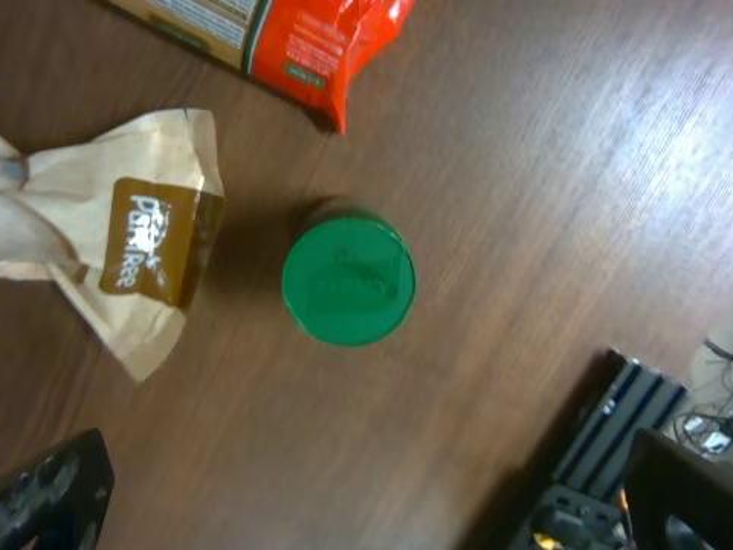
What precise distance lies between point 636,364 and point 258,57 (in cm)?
31.0

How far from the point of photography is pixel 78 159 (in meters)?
0.256

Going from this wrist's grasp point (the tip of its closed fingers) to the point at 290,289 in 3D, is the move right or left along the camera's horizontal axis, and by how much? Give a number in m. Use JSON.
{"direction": "left", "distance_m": 0.037}

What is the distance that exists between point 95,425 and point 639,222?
397mm

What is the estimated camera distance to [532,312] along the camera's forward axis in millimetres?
341

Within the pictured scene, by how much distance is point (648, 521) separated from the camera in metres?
0.083

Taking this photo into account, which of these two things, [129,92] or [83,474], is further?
[129,92]

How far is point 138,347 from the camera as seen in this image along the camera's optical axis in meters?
0.289

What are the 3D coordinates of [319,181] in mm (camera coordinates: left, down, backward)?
(29, -58, -309)

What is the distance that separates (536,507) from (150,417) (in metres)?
0.285

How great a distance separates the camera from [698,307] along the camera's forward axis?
1.140 ft

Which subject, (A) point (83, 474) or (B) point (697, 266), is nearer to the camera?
(A) point (83, 474)

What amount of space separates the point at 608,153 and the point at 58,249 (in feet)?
1.073

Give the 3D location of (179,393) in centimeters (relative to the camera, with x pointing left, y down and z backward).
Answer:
(12.9, 8.1, -34.2)

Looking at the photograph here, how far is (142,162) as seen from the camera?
0.262m

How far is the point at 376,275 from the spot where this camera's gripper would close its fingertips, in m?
0.150

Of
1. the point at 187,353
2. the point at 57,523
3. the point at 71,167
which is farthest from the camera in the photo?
the point at 187,353

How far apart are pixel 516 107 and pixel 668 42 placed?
100 mm

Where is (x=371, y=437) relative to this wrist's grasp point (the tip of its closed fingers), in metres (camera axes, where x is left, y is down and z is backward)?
(-0.003, 0.084, -0.265)

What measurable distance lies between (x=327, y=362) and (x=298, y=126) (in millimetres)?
157

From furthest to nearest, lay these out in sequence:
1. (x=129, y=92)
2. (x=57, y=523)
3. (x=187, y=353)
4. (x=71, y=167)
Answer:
(x=187, y=353) > (x=129, y=92) > (x=71, y=167) > (x=57, y=523)

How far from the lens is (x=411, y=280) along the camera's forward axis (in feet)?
0.793

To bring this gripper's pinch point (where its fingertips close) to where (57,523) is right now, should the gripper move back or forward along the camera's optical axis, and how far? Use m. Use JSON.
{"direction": "back", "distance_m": 0.022}

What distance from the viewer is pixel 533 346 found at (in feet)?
1.142

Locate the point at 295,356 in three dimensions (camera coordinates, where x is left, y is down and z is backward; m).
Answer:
(0.048, 0.056, -0.340)

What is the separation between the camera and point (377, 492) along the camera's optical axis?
0.373 meters
